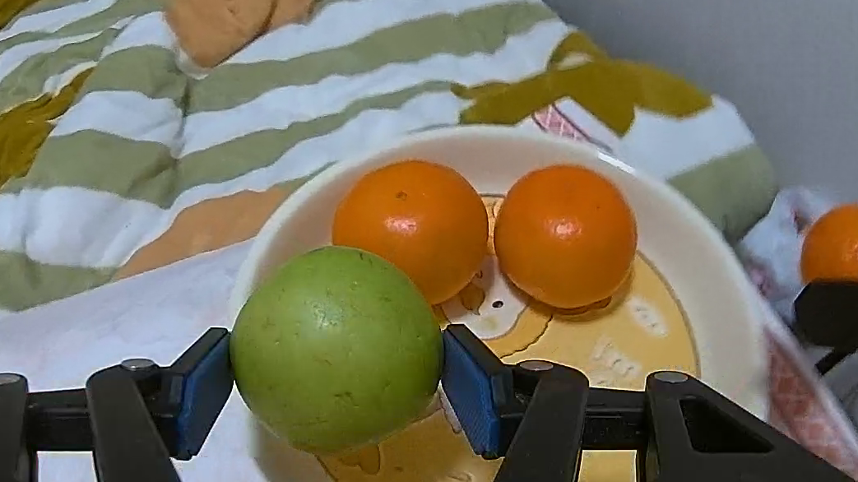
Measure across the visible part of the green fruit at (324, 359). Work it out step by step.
Real size ≈ 4.8 cm
Edge pixels: (252, 411), (419, 292)
Apparent size = √((419 - 252)² + (411 - 292)²) = 205 px
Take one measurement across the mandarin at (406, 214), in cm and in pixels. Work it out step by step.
Real size ≈ 5.6 cm
Edge pixels: (356, 183), (482, 261)
Apparent size = √((482 - 356)² + (261 - 183)²) = 148 px
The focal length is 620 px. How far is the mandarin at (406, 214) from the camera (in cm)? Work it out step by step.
Distance from the camera = focal length · real size / apparent size = 620 · 5.6 / 148 = 23.5 cm
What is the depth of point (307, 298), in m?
0.13
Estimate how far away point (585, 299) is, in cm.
22.3
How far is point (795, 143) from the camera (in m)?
0.59
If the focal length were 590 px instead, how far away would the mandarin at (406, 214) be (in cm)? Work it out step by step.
Distance from the camera = focal length · real size / apparent size = 590 · 5.6 / 148 = 22.3 cm
